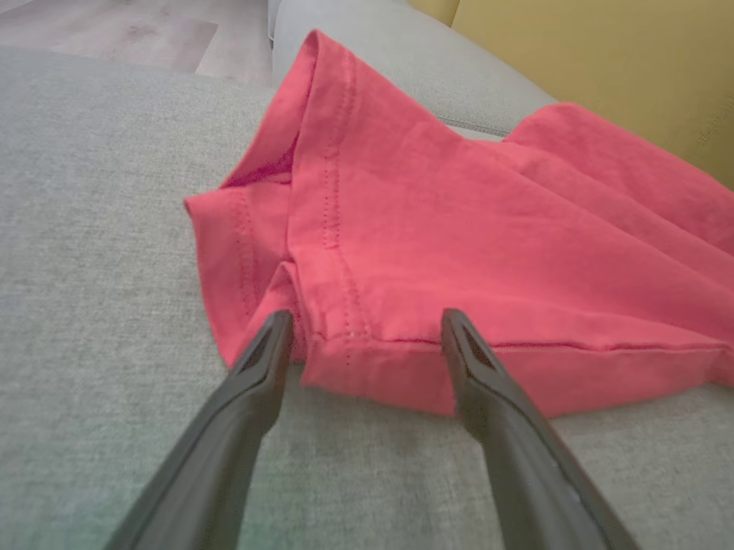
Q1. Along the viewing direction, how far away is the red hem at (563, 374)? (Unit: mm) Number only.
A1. 126

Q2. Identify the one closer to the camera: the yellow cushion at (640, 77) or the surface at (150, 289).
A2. surface at (150, 289)

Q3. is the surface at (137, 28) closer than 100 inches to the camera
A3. yes

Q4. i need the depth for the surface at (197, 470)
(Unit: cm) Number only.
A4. 5.9

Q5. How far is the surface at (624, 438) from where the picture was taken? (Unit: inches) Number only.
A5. 5.1

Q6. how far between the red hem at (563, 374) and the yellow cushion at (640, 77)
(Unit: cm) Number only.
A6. 80.2

